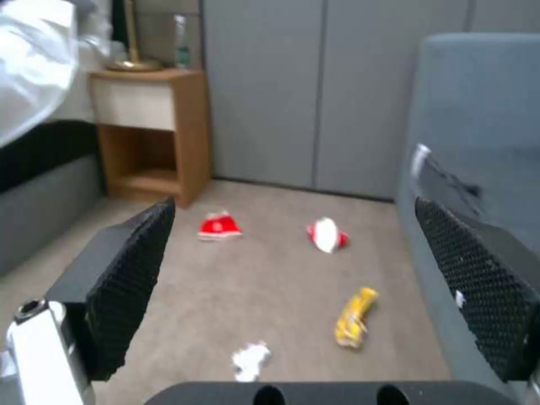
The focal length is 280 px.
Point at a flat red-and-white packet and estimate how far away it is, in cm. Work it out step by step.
Location: (220, 228)
Edges: (199, 228), (236, 222)
Size in the image = √((236 - 199)² + (228 - 222)²) = 37 px
Physical size ≈ 14.6 cm
Distance from the camera = focal length × physical size / size in the image = 280 × 14.6 / 37 = 110.5 cm
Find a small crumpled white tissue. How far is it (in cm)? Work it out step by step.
Location: (251, 359)
Edges: (233, 365), (267, 360)
Size in the image = √((267 - 233)² + (365 - 360)²) = 34 px
Physical size ≈ 7.8 cm
Distance from the camera = focal length × physical size / size in the image = 280 × 7.8 / 34 = 64.2 cm
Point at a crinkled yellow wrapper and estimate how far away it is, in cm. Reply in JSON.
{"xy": [354, 325], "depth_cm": 70.8}
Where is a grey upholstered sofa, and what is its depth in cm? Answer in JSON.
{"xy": [478, 129], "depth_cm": 95.5}
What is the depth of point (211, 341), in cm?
68.4
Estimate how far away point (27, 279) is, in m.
0.837
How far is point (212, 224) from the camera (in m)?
1.071
